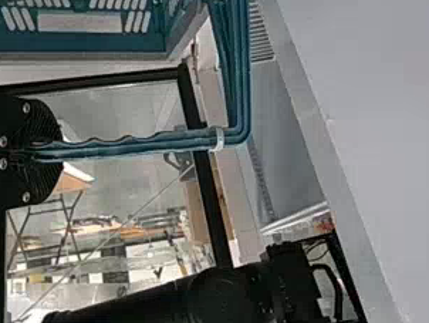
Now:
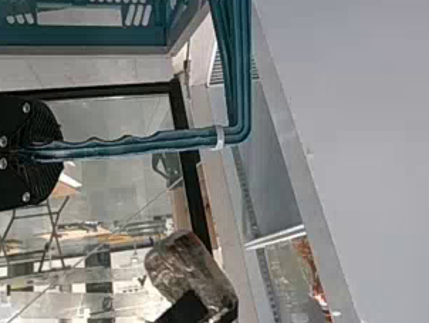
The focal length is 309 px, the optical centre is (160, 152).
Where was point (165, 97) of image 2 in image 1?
[173, 84]
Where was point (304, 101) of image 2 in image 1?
[320, 69]
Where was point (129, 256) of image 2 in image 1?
[145, 249]
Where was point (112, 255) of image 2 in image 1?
[128, 249]
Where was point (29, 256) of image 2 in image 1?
[46, 252]
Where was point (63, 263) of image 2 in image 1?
[79, 258]
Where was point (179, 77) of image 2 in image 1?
[187, 62]
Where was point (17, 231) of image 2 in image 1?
[33, 227]
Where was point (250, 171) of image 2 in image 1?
[264, 155]
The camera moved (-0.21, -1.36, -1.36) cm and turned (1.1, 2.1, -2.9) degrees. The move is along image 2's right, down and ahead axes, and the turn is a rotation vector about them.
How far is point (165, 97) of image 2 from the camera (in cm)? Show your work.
Same point in image 1: (173, 84)
Lens distortion: small
With the camera's turn undone = (173, 84) rotated by (-1.1, -2.1, 2.9) degrees = (165, 91)
Disparity in y = 91 - 97 = -6 px, too small to triangulate
Depth ~ 91.2 cm
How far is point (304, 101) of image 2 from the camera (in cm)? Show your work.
Same point in image 1: (320, 69)
Lens distortion: small
With the camera's turn undone = (320, 69) rotated by (-1.1, -2.1, 2.9) degrees = (309, 84)
Disparity in y = 84 - 101 = -17 px
Pixels from centre = 84 - 152 = -68 px
Depth = (focal length * move down - pixels from centre * move ahead) / disparity = (309 * (-1.36) - (-68) * (-1.36)) / (-17) = (-420.24 - 92.48) / (-17) = -512.72 / (-17) = 30.2 cm
